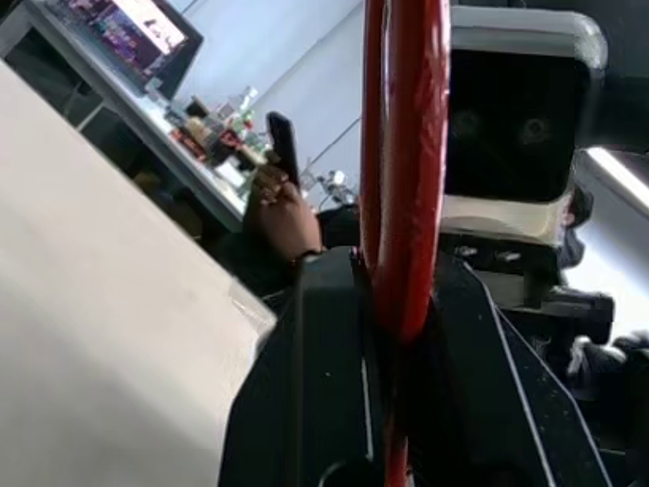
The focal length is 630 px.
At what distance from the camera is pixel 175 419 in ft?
1.00

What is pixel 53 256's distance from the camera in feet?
1.09

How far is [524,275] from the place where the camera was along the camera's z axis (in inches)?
6.87

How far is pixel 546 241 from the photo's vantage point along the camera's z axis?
0.17m

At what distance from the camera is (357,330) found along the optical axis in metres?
0.07

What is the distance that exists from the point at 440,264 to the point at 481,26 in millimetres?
87

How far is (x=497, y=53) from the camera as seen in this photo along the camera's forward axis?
0.460 feet

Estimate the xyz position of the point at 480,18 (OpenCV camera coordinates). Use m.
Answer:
(0.037, -0.053, 0.145)

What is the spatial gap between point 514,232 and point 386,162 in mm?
113

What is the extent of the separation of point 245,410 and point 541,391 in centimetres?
3.1

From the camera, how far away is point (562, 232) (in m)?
0.17

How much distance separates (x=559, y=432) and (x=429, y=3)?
4.5 cm

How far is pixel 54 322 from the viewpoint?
0.28m

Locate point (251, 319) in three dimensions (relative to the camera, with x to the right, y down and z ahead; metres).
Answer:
(-0.081, 0.085, 0.706)

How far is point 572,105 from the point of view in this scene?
140mm

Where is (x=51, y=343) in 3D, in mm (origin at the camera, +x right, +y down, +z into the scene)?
(-117, 43, 269)
